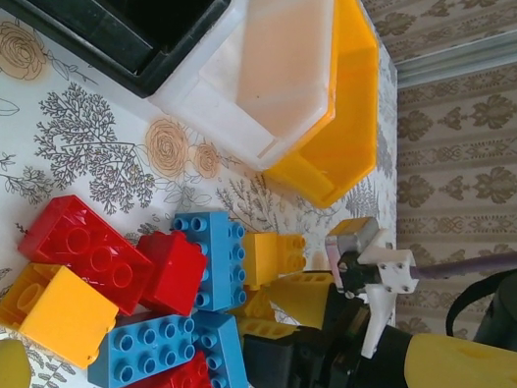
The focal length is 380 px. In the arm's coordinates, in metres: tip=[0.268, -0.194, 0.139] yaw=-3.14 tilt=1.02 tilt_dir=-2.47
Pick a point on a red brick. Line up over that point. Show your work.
Red brick: pixel (83, 248)
Where the gripper would land: (23, 317)
Error right in the image: about 0.030 m
Error up in the image: about 0.028 m
Image right, in the arm's axes = (cos(yaw), sin(yaw)) = (cos(-3.14), sin(-3.14)) = (-1.000, -0.002)
Image up, in the arm's axes = (-sin(yaw), cos(yaw)) = (0.002, -1.000)
Move = error right * image right + error up * image up = 0.030 * (-1.000, -0.002) + 0.028 * (0.002, -1.000) = (-0.030, -0.028) m
Goal = tip + move = (0.268, -0.194) + (-0.030, -0.028) = (0.238, -0.222) m
Length of the move = sqrt((-0.030)^2 + (-0.028)^2) = 0.041 m
Lined up before the move (within 0.02 m)? 0.041 >= 0.02, so no
